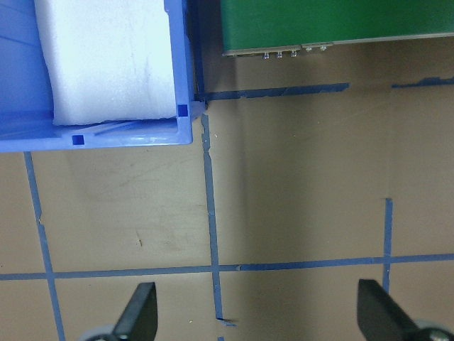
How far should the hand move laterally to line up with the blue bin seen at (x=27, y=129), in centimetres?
left by 23.3 cm
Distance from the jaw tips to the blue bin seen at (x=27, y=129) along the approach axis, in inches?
around 8.0 in
